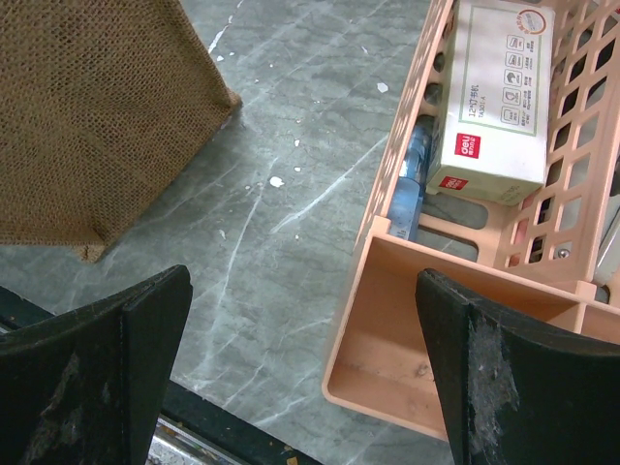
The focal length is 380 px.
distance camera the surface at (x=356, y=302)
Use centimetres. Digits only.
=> 22.2
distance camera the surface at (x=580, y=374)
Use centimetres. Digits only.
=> 6.1
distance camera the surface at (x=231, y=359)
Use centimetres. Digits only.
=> 22.1
